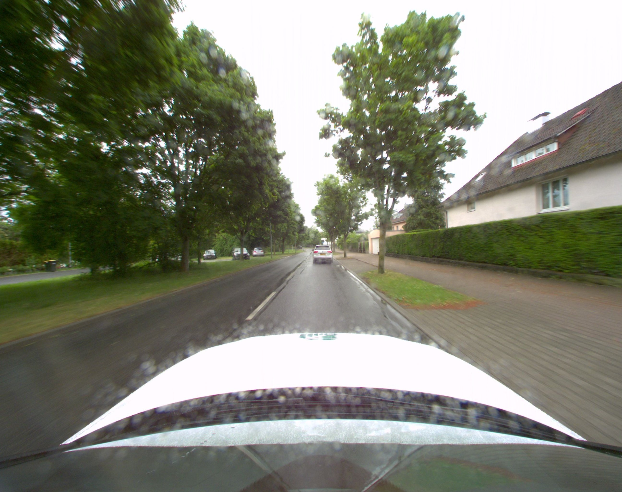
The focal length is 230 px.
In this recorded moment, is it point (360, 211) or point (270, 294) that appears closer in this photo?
point (270, 294)

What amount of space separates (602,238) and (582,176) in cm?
852

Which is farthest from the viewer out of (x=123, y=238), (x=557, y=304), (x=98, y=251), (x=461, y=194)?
(x=461, y=194)

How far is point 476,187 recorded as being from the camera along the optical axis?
64.3 ft

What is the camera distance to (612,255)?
586 cm

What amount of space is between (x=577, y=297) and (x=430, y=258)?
10375mm

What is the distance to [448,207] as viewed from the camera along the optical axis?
76.9 ft

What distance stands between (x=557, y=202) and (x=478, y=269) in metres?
7.72

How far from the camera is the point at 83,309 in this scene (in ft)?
18.4

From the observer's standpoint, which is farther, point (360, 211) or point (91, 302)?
point (360, 211)

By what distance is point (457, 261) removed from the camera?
12332mm

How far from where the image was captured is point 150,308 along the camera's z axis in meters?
5.96

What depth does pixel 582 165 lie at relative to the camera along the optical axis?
11.5m

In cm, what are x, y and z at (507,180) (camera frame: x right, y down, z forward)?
(1313, -435, 1590)

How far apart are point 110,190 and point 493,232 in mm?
15815

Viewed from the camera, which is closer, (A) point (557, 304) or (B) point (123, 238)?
(A) point (557, 304)

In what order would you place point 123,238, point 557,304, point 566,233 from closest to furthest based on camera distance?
1. point 557,304
2. point 566,233
3. point 123,238

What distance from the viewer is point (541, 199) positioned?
13871 mm

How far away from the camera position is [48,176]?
708 cm

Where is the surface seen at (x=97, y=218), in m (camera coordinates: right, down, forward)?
(-10.89, -1.29, 11.63)

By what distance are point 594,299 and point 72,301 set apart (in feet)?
42.7

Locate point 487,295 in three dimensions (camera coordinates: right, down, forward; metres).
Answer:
(4.31, 1.27, 5.84)

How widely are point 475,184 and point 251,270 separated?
20284mm
